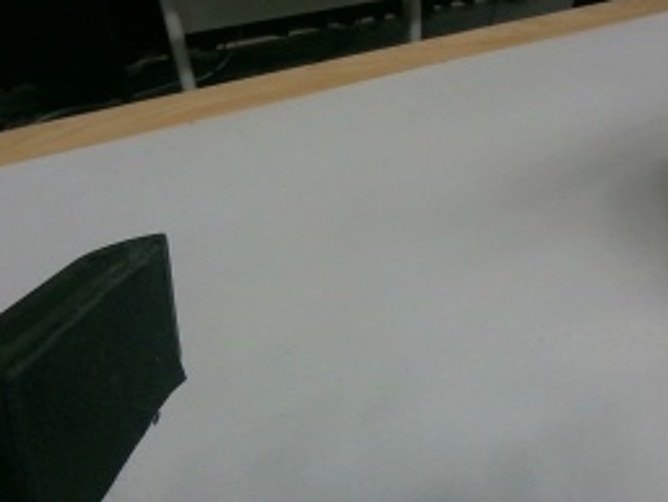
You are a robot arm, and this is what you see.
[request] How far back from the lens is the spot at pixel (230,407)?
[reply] 8.4 in
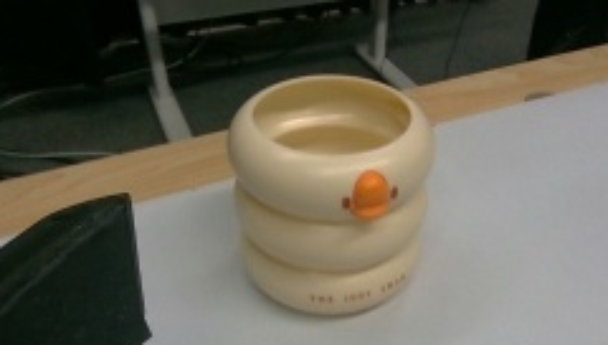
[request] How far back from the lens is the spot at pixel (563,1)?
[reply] 55.0 in
